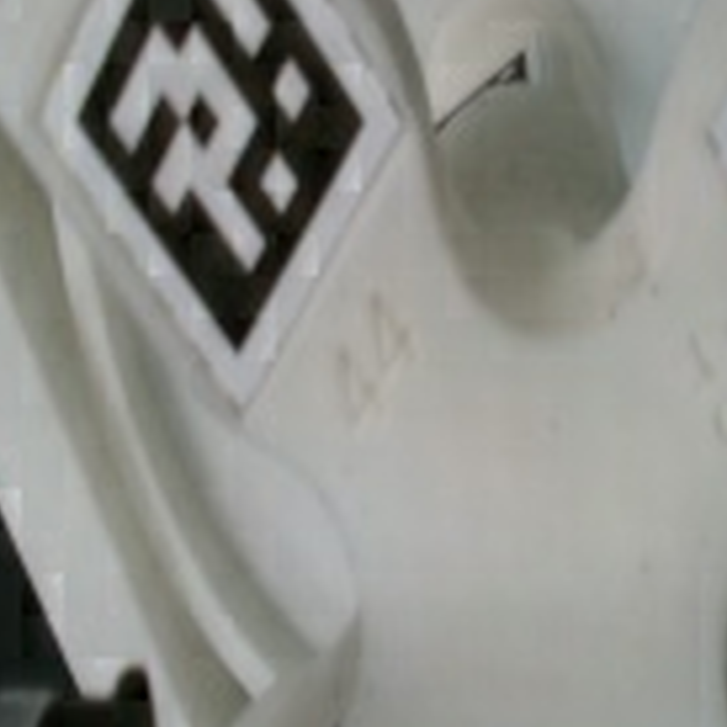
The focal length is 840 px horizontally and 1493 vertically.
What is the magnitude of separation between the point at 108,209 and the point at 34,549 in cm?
12.8

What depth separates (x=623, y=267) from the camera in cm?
8.4

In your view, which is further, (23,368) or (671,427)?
(23,368)

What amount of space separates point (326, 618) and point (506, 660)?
134mm

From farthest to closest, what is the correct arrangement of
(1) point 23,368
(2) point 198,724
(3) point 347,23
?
(2) point 198,724, (1) point 23,368, (3) point 347,23

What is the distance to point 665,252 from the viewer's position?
82 mm

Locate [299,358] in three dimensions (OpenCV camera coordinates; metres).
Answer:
(-0.007, 0.000, 0.089)

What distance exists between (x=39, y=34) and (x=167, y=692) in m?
0.140

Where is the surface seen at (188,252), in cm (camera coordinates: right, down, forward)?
(-1.8, -0.6, 8.8)

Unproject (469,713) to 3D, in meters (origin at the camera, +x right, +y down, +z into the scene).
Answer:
(0.012, 0.023, 0.097)

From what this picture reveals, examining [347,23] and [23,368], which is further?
[23,368]

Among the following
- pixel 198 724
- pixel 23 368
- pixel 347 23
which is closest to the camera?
pixel 347 23

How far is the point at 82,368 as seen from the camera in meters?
0.204

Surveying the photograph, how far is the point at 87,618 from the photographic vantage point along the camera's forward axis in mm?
206

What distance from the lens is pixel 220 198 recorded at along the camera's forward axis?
0.283 ft

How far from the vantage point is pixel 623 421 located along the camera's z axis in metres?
0.086

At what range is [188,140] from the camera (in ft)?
0.280

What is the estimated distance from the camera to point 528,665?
0.309ft

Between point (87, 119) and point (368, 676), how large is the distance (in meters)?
0.045

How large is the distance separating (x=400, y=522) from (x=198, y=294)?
0.025 m

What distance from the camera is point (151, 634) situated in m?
0.208
